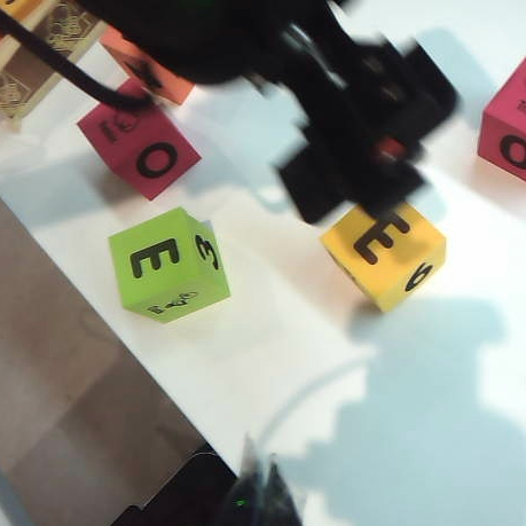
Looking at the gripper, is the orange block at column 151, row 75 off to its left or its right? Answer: Compared with the jaws, the orange block at column 151, row 75 is off to the left.
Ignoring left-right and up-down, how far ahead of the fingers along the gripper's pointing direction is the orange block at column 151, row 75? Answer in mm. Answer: The axial distance from the jaws to the orange block at column 151, row 75 is 334 millimeters.
